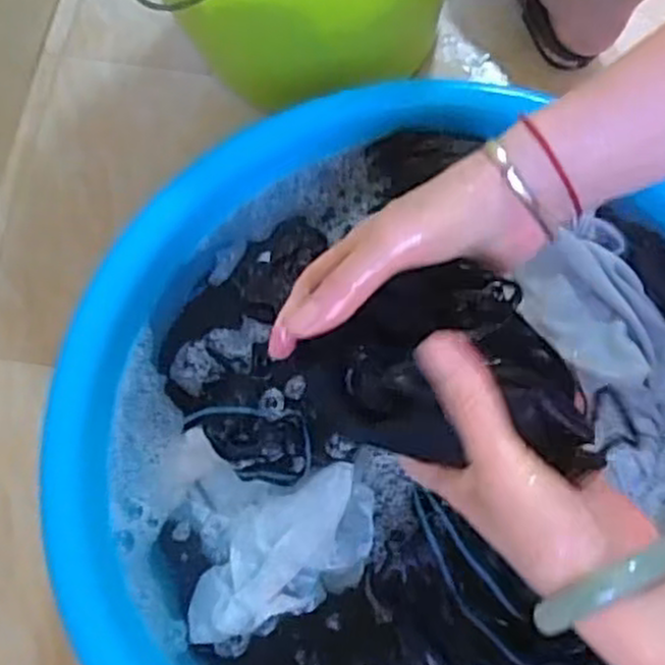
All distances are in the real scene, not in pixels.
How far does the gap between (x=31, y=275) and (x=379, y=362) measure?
1.625ft

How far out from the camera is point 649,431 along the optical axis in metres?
0.519

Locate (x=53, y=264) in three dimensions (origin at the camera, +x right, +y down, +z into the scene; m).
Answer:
(-0.250, -0.063, 0.761)

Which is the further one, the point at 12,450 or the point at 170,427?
the point at 12,450

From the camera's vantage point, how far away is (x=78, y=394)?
1.880 feet

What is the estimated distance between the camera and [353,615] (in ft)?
1.748

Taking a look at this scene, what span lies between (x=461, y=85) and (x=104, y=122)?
0.374m

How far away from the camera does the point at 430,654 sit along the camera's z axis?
509 mm

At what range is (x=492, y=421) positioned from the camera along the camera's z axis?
1.077 ft

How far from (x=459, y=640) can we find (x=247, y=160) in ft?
1.160

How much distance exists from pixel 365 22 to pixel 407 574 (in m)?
0.408

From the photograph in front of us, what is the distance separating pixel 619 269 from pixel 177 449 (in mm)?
326

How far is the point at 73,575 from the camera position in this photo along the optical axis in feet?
1.755

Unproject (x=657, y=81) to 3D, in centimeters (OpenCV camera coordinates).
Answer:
(13.7, -10.6, 32.4)

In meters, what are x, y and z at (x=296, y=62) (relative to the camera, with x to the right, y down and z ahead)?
(-0.028, -0.220, 0.654)

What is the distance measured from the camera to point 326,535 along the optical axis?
1.783 feet

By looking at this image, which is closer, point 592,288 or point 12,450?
point 592,288

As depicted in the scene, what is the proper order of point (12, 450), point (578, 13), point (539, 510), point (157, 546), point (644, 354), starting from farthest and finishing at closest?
point (12, 450) > point (578, 13) > point (157, 546) > point (644, 354) > point (539, 510)

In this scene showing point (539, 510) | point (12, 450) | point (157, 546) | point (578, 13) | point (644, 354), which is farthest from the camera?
point (12, 450)

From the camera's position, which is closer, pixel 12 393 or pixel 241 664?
pixel 241 664

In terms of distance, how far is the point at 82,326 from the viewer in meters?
0.578

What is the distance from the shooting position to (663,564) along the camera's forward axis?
11.95 inches

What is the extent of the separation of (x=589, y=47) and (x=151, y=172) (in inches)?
16.47
